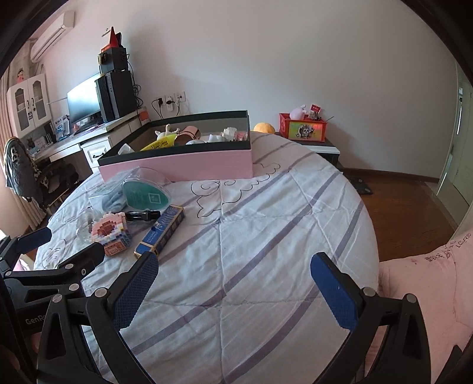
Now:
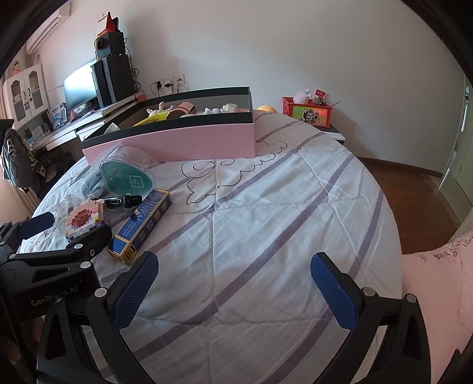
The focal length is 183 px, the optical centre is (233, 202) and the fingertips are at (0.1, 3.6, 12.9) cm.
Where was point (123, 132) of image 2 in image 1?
[137, 154]
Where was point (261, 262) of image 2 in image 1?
[257, 260]
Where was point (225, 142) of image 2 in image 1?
[227, 165]
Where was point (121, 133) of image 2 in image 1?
[135, 155]
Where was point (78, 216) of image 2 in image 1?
[102, 227]
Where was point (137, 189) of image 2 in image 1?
[154, 205]
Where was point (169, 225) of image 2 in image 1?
[184, 234]
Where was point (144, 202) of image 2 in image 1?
[162, 215]
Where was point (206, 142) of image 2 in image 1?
[211, 165]
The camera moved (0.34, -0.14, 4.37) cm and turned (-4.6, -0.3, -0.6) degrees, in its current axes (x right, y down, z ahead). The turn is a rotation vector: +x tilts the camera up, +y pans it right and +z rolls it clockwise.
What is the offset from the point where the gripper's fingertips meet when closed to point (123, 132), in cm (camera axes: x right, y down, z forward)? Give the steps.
Match in image 1: (137, 154)
Lens distortion: too large to triangulate
Estimated depth ≈ 20.7 cm
Right of the camera ≈ -15.2 cm
Down from the camera ≈ -9.7 cm
From the fingertips = (right, down, depth) - fingertips = (-15.2, -9.7, 20.7) - (0.1, 3.6, 12.9) = (-15.3, -13.3, 7.8) cm
Is that point where the fingertips would close? no
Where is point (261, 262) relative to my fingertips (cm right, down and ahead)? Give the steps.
Match in image 1: (257, 260)
Lens distortion: small
Without the rotation = (257, 260) rotated by (4.6, 0.3, 0.6) degrees = (257, 244)
Shift in y = 244 - 262 = -18 px
Pixels from centre = 244 - 202 = 42 px
Depth = (focal length * move down - pixels from centre * move ahead) / shift = (183 * (-0.14) - 42 * 4.37) / (-18) = (-25.62 - 183.54) / (-18) = -209.16 / (-18) = 11.6 cm
Right of the camera ≈ 1.9 cm
Down from the camera ≈ 4.0 cm
From the fingertips = (right, down, depth) - fingertips = (1.9, 4.0, 11.6) - (0.1, 3.6, 12.9) = (1.8, 0.4, -1.3) cm
Is that point where the fingertips would close? yes
